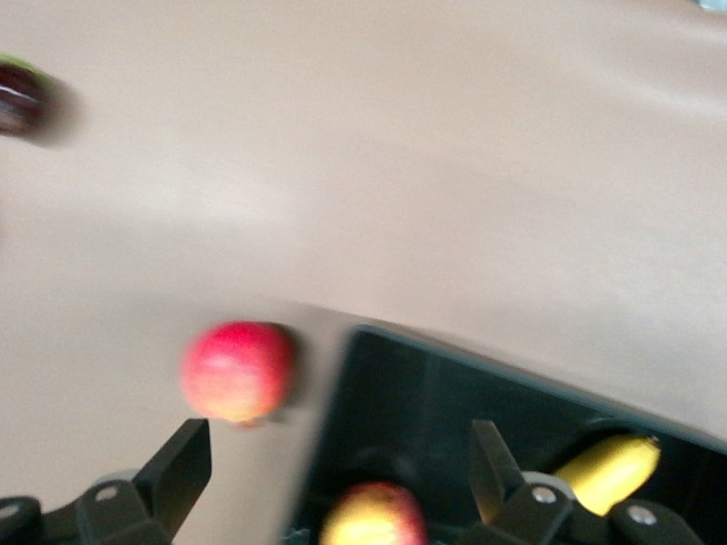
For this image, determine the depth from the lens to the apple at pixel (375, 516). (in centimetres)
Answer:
32.3 cm.
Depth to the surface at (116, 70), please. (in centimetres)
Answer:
38.8 cm.
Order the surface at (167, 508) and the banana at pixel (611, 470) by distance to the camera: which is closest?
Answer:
The surface at (167, 508).
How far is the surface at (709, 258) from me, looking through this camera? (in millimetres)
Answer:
353 mm.
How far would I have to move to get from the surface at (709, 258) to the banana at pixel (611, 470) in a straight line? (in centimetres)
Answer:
18.7 cm.
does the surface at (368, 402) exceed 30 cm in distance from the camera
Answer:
Yes.
